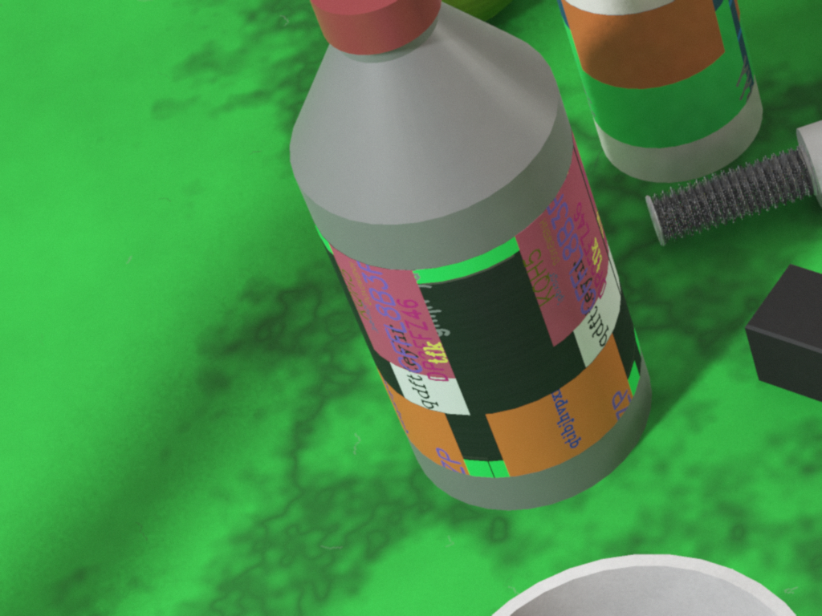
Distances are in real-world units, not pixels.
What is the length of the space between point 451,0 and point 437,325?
19.0 cm

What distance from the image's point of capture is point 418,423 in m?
0.699

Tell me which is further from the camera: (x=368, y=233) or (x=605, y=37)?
(x=605, y=37)

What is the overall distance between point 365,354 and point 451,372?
98mm

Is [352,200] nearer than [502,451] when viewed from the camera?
Yes

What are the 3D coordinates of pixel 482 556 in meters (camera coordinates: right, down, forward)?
(0.019, 0.067, 0.706)

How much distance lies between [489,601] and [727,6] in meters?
0.186

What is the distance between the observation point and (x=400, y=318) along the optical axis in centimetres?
66.0

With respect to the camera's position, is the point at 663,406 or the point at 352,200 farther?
the point at 663,406

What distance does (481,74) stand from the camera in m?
0.628

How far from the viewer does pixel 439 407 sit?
68.5cm

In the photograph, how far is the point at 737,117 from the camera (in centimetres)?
77.0

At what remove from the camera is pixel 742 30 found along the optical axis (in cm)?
76.2

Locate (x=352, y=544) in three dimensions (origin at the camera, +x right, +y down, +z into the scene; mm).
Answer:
(-16, 65, 721)

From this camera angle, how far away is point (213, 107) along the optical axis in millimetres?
859

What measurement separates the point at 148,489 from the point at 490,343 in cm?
14.1

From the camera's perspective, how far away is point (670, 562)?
1.823 feet
